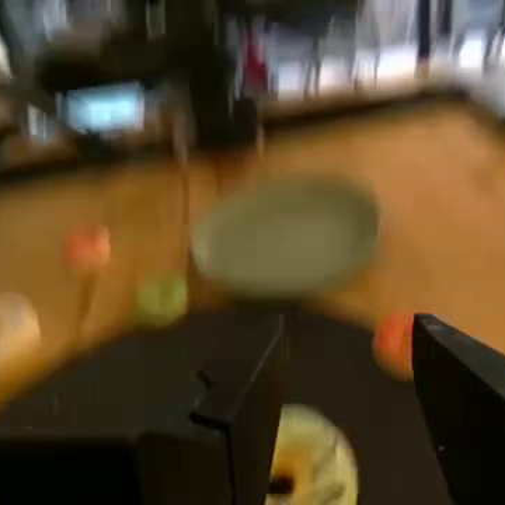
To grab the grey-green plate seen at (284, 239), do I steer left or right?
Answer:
Left.
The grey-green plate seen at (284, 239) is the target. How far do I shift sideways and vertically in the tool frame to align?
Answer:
1.5 in left, then 3.4 in down.
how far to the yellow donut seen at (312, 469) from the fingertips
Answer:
6.3 in.
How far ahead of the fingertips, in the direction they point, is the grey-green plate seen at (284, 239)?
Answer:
12.9 in.
